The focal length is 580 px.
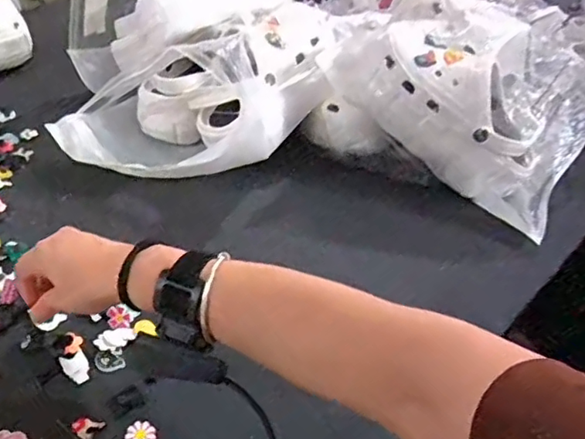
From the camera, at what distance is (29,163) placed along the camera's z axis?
2.295 ft

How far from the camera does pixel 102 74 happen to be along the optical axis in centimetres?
83.1

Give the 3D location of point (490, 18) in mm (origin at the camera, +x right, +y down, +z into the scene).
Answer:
(234, -238, 738)

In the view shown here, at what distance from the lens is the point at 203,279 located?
1.314 feet

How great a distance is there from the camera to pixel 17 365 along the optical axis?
1.595ft

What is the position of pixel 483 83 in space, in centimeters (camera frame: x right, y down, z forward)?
(20.9, -15.0, 67.8)

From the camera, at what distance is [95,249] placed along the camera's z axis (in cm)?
45.2

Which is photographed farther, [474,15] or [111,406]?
[474,15]

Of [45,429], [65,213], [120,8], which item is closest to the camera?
[45,429]

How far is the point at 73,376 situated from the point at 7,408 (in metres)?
0.059

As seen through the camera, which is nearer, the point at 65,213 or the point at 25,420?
the point at 25,420

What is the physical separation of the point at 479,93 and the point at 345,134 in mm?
159

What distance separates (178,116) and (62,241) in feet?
1.017

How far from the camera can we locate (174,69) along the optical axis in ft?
2.585

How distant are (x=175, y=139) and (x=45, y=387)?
1.244ft

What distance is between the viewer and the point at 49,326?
522 mm

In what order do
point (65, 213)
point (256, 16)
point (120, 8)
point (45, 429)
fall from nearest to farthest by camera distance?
point (45, 429) → point (65, 213) → point (256, 16) → point (120, 8)

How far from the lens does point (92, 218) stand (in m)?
0.656

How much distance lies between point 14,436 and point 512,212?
57.6 cm

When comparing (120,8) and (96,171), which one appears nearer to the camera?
(96,171)

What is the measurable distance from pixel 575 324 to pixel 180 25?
951 mm

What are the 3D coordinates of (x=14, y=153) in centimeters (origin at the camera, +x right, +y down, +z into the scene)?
(-36.0, -8.5, 72.4)

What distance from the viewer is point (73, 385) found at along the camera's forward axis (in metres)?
0.481
